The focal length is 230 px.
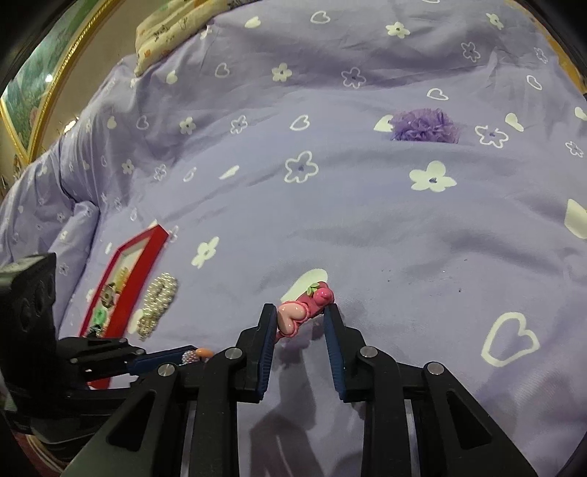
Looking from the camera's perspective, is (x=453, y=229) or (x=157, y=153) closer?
(x=453, y=229)

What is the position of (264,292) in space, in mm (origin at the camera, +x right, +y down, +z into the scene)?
(-27, 32, 175)

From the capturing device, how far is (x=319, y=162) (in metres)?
0.24

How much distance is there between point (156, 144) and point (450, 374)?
0.65 metres

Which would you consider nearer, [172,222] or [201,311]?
[201,311]

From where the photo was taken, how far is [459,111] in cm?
21.6

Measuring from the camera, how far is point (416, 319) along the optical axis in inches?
4.47

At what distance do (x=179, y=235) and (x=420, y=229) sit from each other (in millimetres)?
320

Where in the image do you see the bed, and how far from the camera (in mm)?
[367,227], 168 mm

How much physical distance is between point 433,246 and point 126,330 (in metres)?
0.36

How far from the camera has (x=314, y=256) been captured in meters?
0.18

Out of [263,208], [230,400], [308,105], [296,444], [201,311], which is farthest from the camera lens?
[308,105]

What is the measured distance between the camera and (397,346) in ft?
0.36

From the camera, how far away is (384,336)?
117 mm

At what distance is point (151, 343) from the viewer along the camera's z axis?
7.63 inches

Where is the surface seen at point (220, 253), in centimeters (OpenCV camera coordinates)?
(-8.3, 0.2, 23.2)

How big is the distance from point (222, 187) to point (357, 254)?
0.797ft

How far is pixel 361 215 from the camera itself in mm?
177
